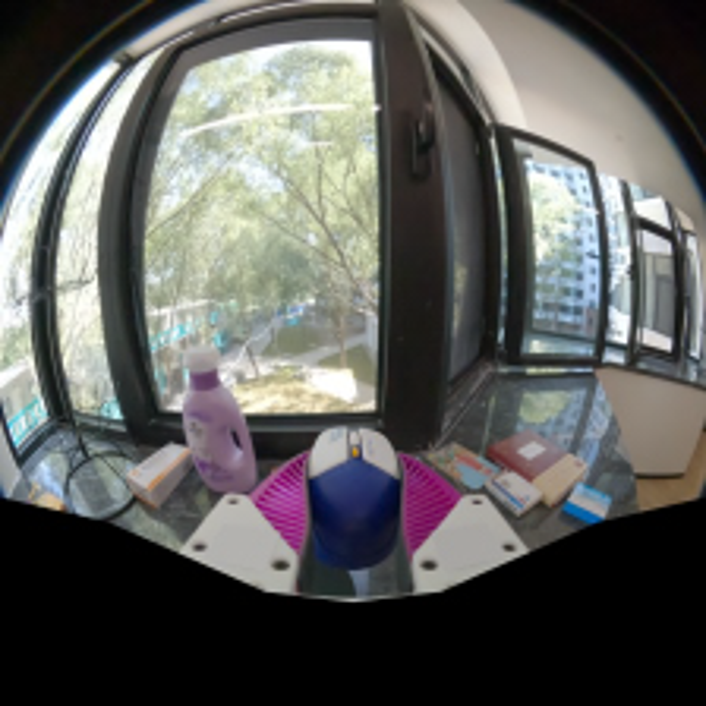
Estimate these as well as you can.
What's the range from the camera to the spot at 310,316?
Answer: 51.4 cm, roughly.
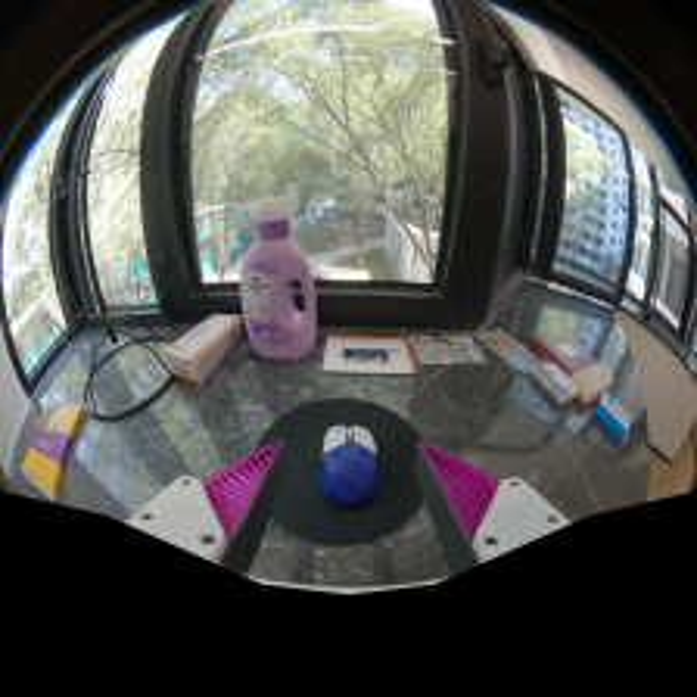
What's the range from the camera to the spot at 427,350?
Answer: 51.3 cm, roughly.
